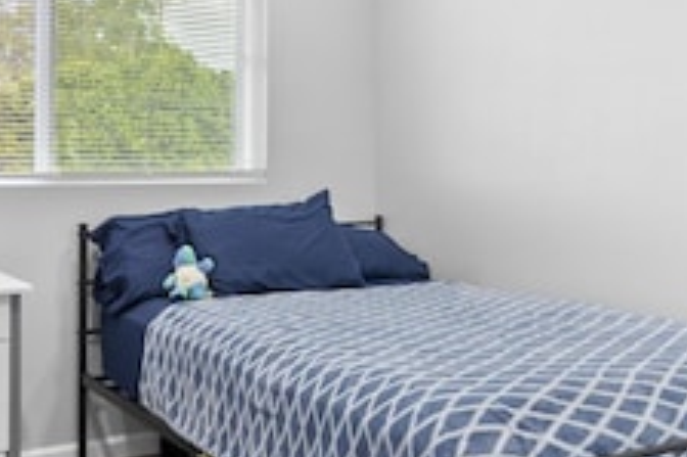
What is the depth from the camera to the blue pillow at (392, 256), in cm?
381.1
